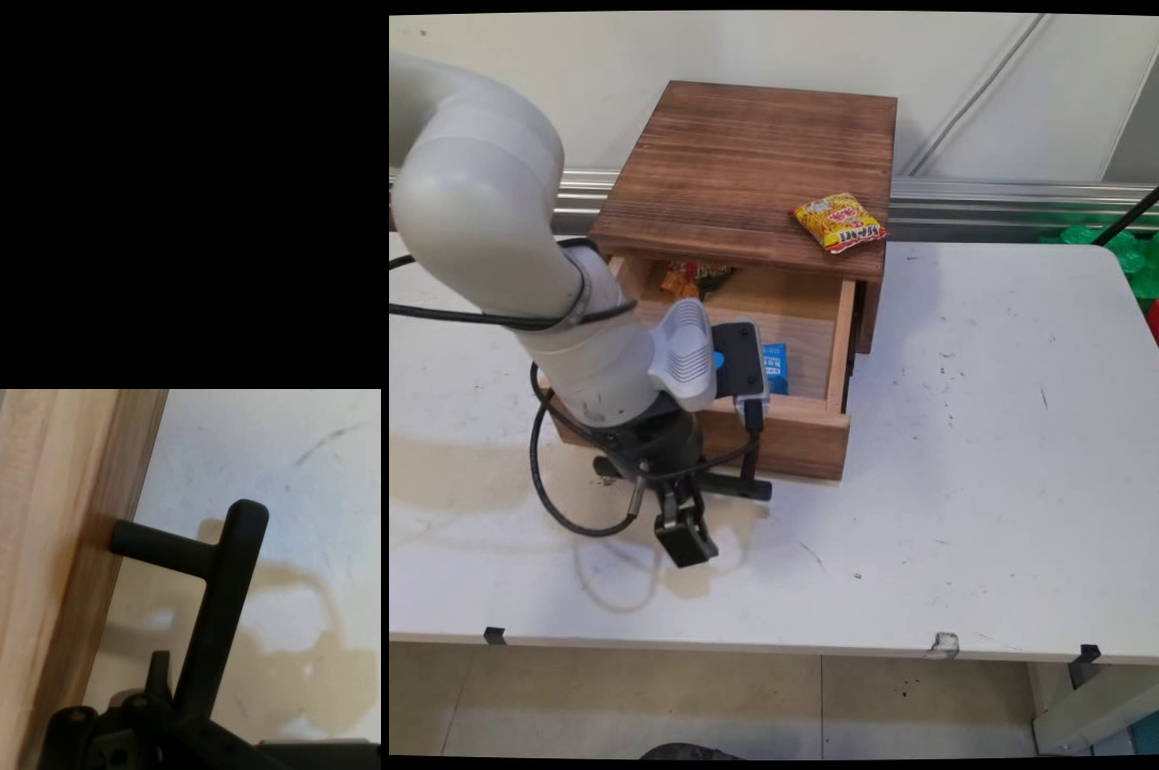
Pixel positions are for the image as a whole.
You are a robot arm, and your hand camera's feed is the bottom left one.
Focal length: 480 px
What's the depth to the handle at (224, 602)? A rough figure will do. Tell me briefly.
From where the picture was taken, the handle at (224, 602) is about 17 cm away.
What's the depth to point (243, 661)? A rough figure will do. Tell me briefly.
From where the picture was taken, point (243, 661) is about 25 cm away.
What's the depth to point (288, 405)? A rough figure will do. Tell me briefly.
From where the picture was taken, point (288, 405) is about 25 cm away.
What's the depth to point (213, 755)? A rough figure will do. Tell me briefly.
From where the picture was taken, point (213, 755) is about 10 cm away.
What's the depth to point (295, 520)? A rough figure will do. Tell me briefly.
From where the picture was taken, point (295, 520) is about 25 cm away.
What's the depth to point (340, 640)? A rough figure will do. Tell me briefly.
From where the picture was taken, point (340, 640) is about 25 cm away.
Looking at this photo, what's the depth of point (174, 607)? A rough figure will do. Tell me briefly.
Relative to the camera, point (174, 607) sits at a depth of 25 cm.
